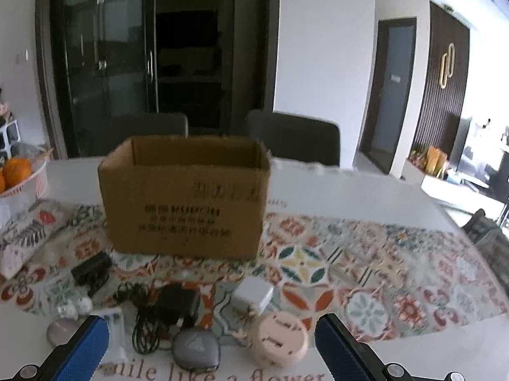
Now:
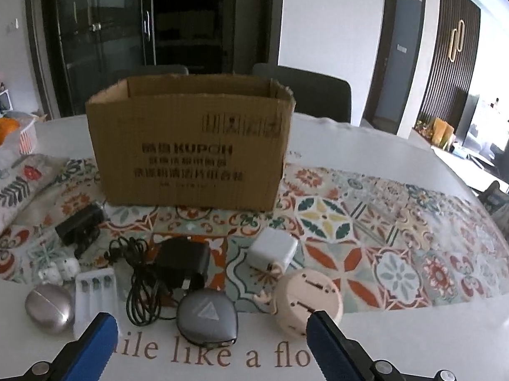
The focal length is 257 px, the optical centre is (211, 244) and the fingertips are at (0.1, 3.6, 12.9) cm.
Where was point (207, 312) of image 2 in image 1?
[196, 345]
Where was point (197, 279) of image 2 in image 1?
[189, 319]
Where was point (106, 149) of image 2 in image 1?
[114, 206]
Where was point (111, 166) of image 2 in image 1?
[119, 221]
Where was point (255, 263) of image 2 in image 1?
[237, 306]
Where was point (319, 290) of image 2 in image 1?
[287, 329]
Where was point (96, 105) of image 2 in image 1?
[106, 170]
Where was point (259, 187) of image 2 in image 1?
[242, 242]
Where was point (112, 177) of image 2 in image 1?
[119, 229]
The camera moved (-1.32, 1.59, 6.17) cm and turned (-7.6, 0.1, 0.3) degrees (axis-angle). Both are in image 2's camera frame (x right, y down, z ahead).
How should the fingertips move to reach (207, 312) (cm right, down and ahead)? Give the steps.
Match in image 1: (196, 345)
Lens distortion: too large to triangulate
Depth ~ 21.1 cm
Right of the camera ~ -0.3 cm
Down from the camera ~ 5.8 cm
Offset = (right, down, depth) - fingertips = (-0.3, 5.8, 21.1) - (0.1, 3.6, 12.9) = (-0.4, 2.2, 8.2) cm
If I closed now, would that point be between the fingertips? no
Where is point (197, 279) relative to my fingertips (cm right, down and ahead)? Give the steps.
Match in image 1: (189, 319)
Lens distortion: small
With the camera's turn undone = (189, 319) rotated by (7.6, -0.1, -0.3) degrees = (189, 283)
Parallax in x = 189 - 197 = -8 px, too small to triangulate
Depth ~ 24.1 cm
Right of the camera = (x - centre x) * depth / focal length = (197 - 211) * 24.1 / 257 = -1.3 cm
Down from the camera = (y - centre y) * depth / focal length = (279 - 244) * 24.1 / 257 = 3.3 cm
Offset = (right, down, depth) - fingertips = (-1.3, 3.3, 24.1) - (0.1, 3.6, 12.9) = (-1.4, -0.3, 11.2) cm
If I closed now, would that point be between the fingertips? no
